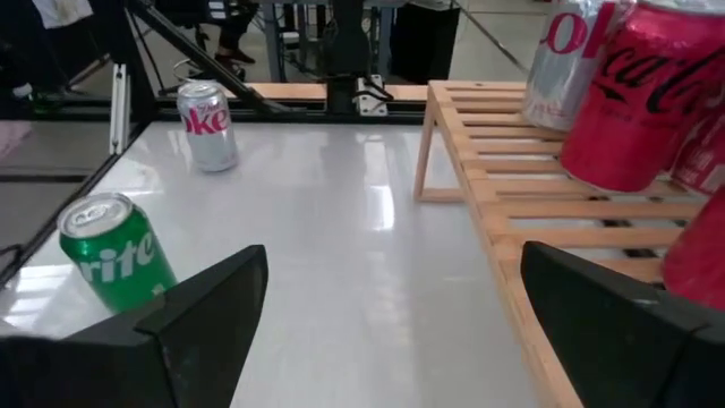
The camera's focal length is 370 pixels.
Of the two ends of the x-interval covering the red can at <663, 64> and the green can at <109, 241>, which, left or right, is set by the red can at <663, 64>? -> right
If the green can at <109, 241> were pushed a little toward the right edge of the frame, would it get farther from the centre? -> no
